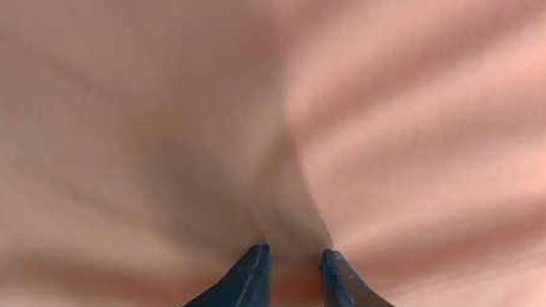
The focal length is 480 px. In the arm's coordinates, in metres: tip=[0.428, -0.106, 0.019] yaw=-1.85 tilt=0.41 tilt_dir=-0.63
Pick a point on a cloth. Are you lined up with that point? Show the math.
Cloth: pixel (439, 90)
Going straight down, the gripper lands at: (292, 249)
Error right in the picture ≈ 0.041 m
Error up in the picture ≈ 0.051 m
Picture right, in the arm's axes = (cos(yaw), sin(yaw)) = (cos(-1.85), sin(-1.85)) = (-0.276, -0.961)
Picture up, in the arm's axes = (-sin(yaw), cos(yaw)) = (0.961, -0.276)
Move = error right * picture right + error up * picture up = 0.041 * (-0.276, -0.961) + 0.051 * (0.961, -0.276) = (0.038, -0.053) m
New position = tip + move = (0.428, -0.106) + (0.038, -0.053) = (0.466, -0.159) m
Length of the move = sqrt(0.038^2 + (-0.053)^2) = 0.065 m
Lined up (within 0.02 m)? 0.065 >= 0.02, so no
